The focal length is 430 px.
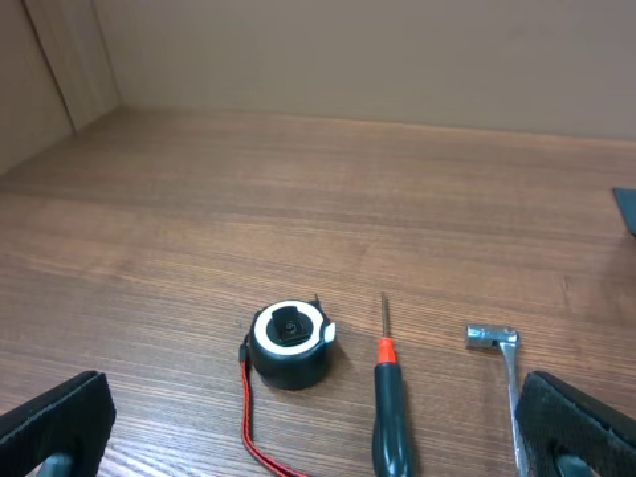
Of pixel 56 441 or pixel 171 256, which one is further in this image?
pixel 171 256

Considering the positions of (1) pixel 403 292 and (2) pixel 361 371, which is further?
(1) pixel 403 292

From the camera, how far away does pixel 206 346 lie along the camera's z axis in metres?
0.307

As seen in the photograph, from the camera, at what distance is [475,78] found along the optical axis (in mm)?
542

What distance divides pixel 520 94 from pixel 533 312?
33.7 cm

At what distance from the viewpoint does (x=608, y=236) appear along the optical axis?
0.385m

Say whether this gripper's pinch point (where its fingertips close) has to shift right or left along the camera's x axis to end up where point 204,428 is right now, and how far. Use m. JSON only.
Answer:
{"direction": "left", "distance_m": 0.067}

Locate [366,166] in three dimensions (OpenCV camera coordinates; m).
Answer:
(0.057, -0.085, 0.507)

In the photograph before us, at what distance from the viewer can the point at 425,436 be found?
0.810ft

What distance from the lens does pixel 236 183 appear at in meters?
0.490

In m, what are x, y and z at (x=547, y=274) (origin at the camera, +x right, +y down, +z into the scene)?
(0.188, 0.030, 0.348)

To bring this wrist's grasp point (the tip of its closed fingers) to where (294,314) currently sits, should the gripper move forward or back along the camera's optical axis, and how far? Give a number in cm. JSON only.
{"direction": "forward", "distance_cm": 18.2}

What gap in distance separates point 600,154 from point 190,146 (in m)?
0.512

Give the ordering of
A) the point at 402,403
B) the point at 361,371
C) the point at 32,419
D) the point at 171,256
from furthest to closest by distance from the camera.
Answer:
1. the point at 171,256
2. the point at 361,371
3. the point at 402,403
4. the point at 32,419

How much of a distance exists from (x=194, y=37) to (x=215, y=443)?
1.839 ft

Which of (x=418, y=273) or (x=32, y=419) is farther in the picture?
(x=418, y=273)

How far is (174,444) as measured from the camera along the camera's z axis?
0.818 feet

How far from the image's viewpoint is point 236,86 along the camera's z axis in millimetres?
644

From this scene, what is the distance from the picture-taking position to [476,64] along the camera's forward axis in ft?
1.746

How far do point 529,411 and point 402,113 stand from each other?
1.811 feet

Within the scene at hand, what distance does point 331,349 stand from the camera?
0.299 meters

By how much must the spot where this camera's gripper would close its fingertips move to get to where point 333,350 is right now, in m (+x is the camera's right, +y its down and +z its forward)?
(0.011, 0.044, 0.203)

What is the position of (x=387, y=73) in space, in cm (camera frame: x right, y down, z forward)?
(9.2, -21.9, 57.0)

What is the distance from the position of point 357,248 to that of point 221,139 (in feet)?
0.976

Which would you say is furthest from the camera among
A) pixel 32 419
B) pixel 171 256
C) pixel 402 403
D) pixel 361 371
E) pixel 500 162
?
pixel 500 162

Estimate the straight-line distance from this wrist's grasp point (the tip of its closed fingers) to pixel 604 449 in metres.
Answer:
0.054

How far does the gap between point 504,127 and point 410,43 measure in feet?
0.548
